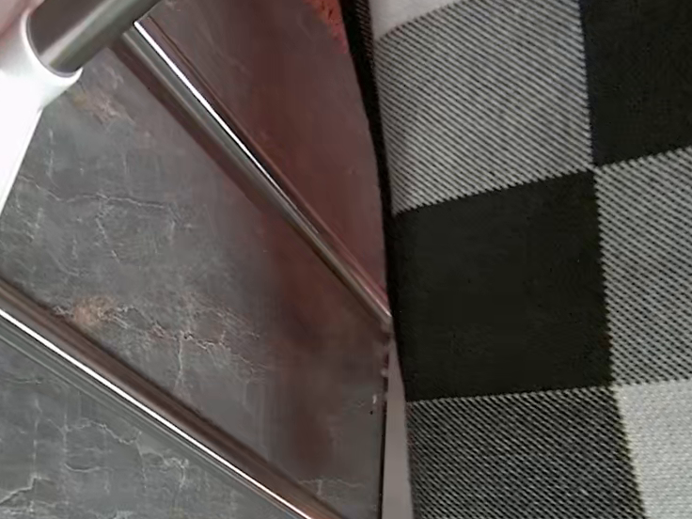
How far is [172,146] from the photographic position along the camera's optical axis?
0.34m

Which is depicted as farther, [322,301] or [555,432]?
[322,301]

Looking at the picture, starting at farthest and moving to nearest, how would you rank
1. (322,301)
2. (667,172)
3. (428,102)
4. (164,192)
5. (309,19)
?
1. (309,19)
2. (322,301)
3. (164,192)
4. (428,102)
5. (667,172)

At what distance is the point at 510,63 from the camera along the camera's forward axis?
0.29 m

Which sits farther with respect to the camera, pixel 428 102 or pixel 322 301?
pixel 322 301

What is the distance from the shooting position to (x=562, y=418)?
0.924 ft

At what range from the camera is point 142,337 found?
28.6cm

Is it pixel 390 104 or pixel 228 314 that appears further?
pixel 228 314

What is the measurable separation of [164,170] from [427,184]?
0.437ft

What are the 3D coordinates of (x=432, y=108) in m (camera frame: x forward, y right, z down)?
(0.295, 0.031, -0.057)

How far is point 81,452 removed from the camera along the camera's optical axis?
23.5 centimetres

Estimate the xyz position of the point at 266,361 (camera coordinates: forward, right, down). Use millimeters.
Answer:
(373, -47, 56)

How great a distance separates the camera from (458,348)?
0.29 m

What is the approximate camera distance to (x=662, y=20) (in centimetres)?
27.3

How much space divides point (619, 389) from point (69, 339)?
0.21 meters

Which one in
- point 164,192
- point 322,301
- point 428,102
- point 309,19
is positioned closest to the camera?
point 428,102

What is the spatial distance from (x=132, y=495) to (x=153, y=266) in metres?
0.11

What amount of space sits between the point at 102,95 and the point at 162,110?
4.5cm

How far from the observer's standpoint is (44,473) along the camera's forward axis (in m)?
0.22

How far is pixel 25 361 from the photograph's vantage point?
223 millimetres

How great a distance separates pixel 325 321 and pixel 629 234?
0.700 feet

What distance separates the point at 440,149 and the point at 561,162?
0.145 ft

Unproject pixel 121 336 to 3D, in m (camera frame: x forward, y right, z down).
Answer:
(0.273, -0.101, 0.032)
